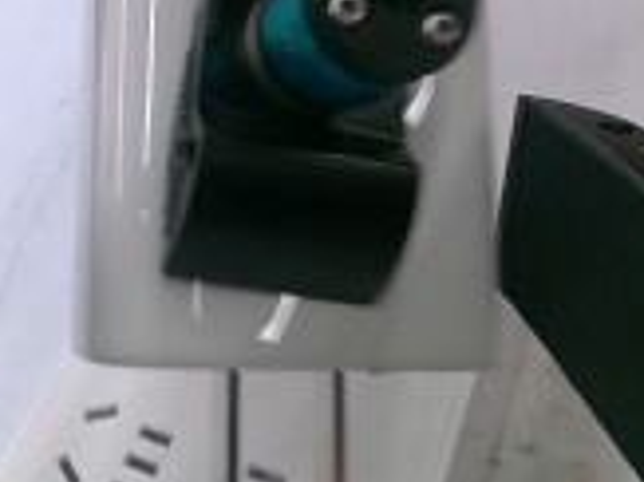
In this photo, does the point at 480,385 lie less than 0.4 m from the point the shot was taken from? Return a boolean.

true

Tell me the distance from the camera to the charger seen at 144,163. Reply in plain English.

The charger seen at 144,163 lies at roughly 0.101 m from the camera.

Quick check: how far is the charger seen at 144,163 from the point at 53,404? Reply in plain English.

The estimated distance from the point at 53,404 to the charger seen at 144,163 is 0.103 m.

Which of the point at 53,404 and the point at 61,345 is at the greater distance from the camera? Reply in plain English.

Between the point at 53,404 and the point at 61,345, the one lying at greater depth is the point at 61,345.

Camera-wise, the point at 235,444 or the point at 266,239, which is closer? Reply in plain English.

Measured from the camera, the closer of the point at 235,444 and the point at 266,239 is the point at 266,239.

